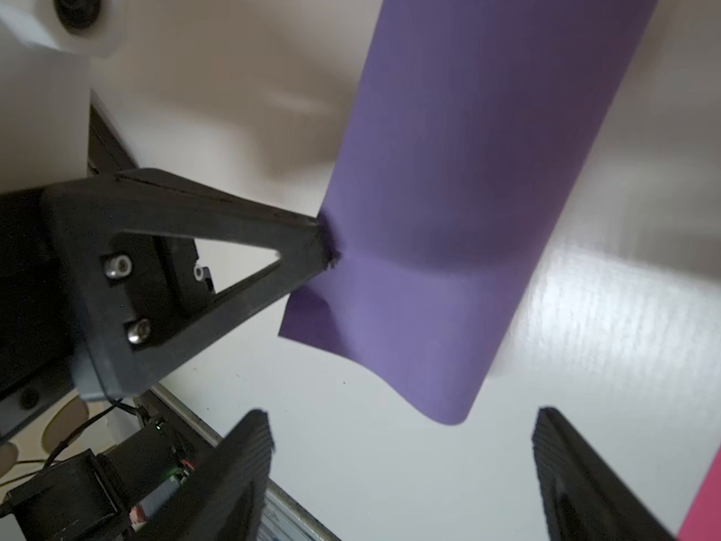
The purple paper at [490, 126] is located 8 cm from the end effector's fingertips.
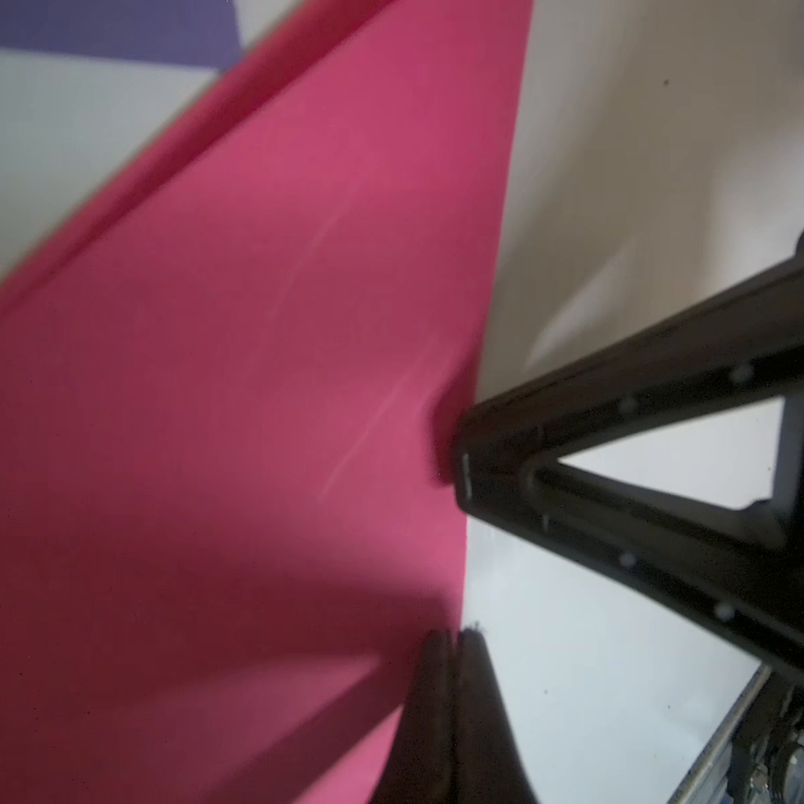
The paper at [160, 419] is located 7 cm from the end effector's fingertips.
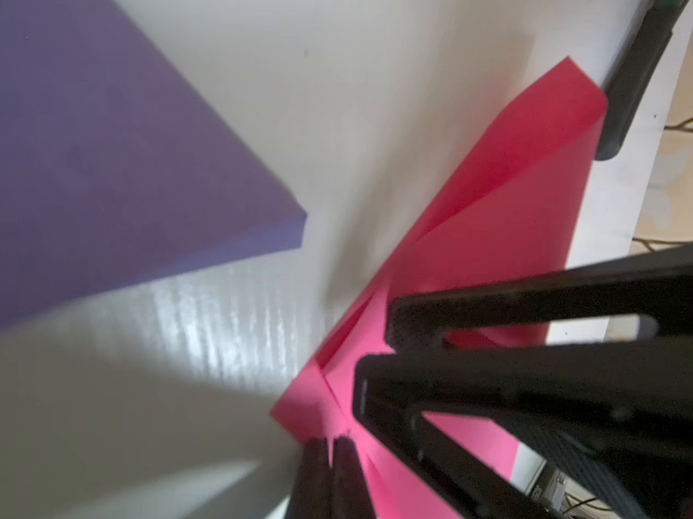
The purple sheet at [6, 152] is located 9 cm from the end effector's fingertips.
